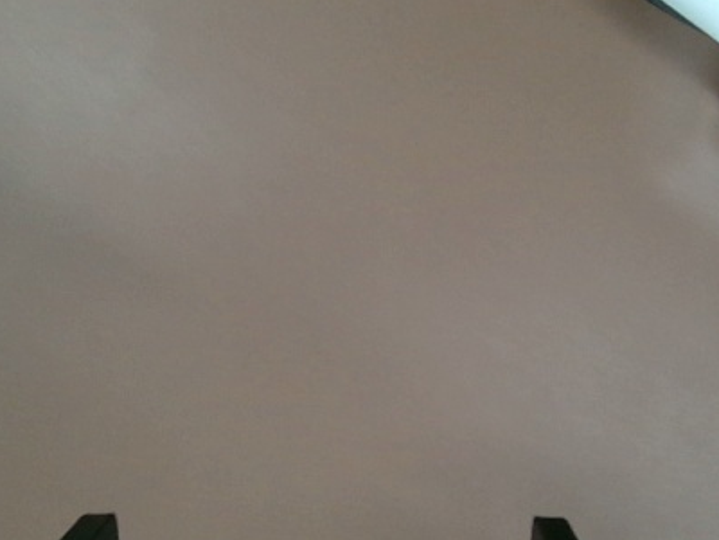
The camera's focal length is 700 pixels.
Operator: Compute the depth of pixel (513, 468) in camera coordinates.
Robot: approx. 50.6 cm
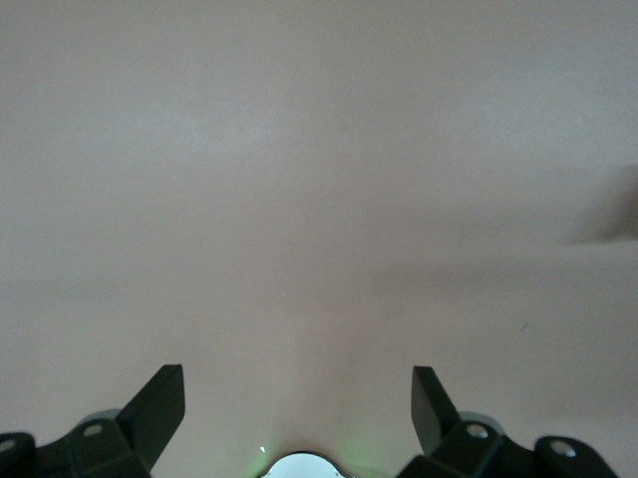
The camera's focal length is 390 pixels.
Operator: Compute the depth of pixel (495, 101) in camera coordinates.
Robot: approx. 58.0 cm
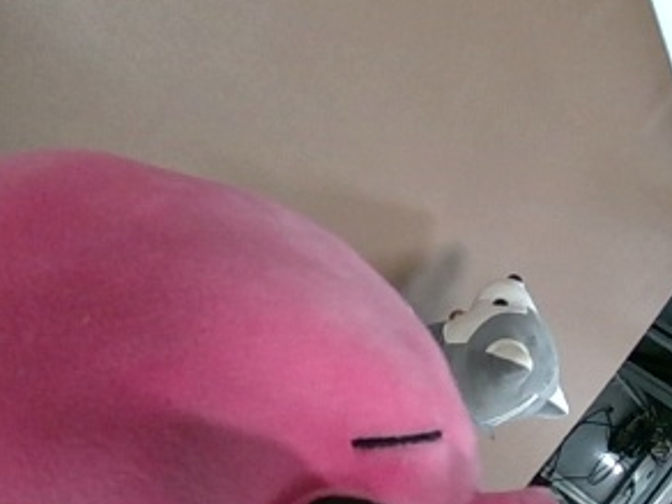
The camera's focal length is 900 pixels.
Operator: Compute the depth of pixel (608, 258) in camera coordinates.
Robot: approx. 99.6 cm
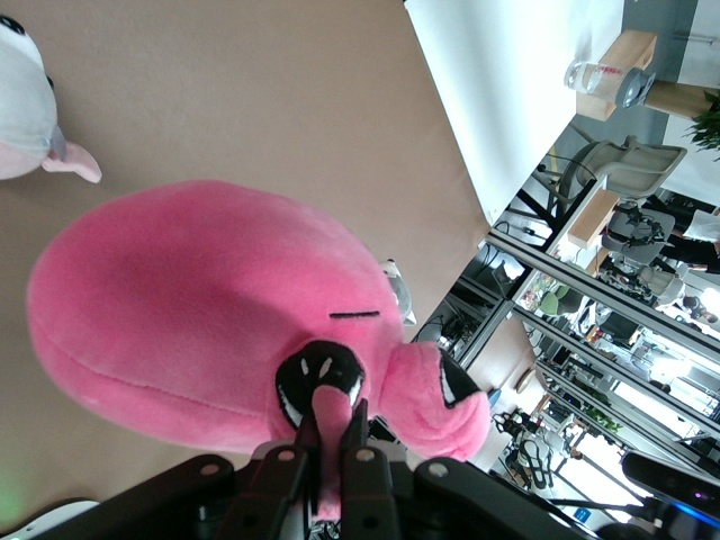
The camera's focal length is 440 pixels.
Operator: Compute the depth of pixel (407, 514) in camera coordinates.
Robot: approx. 10.9 cm
